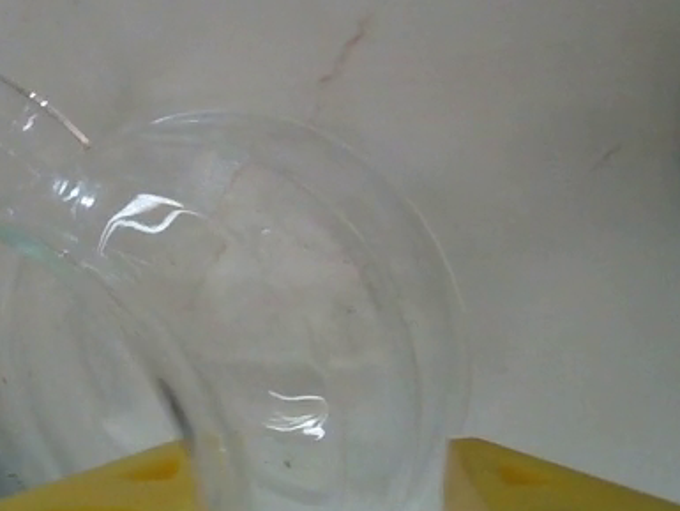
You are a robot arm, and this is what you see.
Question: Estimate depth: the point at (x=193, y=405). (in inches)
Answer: The depth is 6.6in.

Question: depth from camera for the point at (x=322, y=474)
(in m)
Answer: The camera is 0.164m from the point at (x=322, y=474).

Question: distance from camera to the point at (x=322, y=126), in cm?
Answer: Looks like 16.1cm.

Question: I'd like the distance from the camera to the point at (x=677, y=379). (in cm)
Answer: Close to 14.5cm.

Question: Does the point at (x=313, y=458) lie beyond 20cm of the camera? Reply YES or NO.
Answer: NO

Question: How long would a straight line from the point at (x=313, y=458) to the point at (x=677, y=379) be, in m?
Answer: Around 0.081m.

